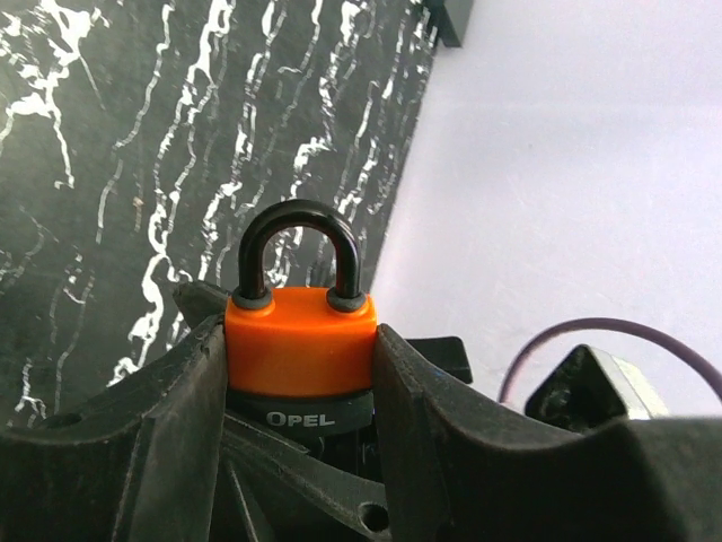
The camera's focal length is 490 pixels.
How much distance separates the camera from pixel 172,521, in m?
0.080 meters
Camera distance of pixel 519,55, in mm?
702 millimeters
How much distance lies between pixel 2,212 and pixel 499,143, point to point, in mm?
600 millimeters
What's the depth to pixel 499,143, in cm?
68.4 centimeters
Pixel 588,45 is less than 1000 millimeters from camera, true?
yep
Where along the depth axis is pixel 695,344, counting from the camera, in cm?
55.2 centimeters
